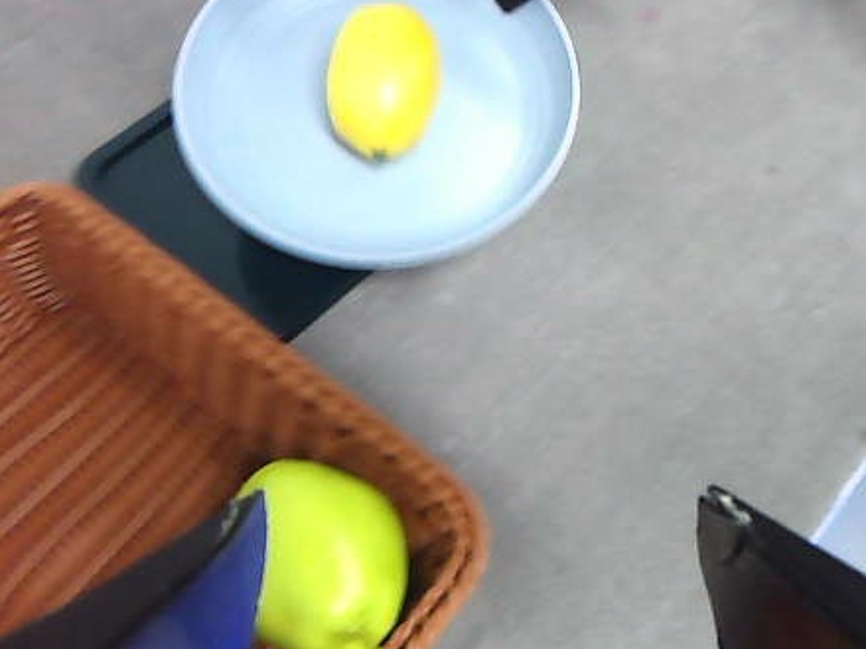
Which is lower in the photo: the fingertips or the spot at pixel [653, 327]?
the fingertips
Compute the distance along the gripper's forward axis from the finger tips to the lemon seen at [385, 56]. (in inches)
14.7 in
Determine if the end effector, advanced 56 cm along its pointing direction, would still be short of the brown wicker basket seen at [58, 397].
no
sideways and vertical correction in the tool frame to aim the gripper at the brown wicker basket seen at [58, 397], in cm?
left 20.6 cm and down 10.6 cm
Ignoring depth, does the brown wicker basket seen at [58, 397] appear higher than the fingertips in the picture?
yes
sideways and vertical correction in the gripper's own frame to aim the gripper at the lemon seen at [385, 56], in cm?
left 5.2 cm and up 4.6 cm
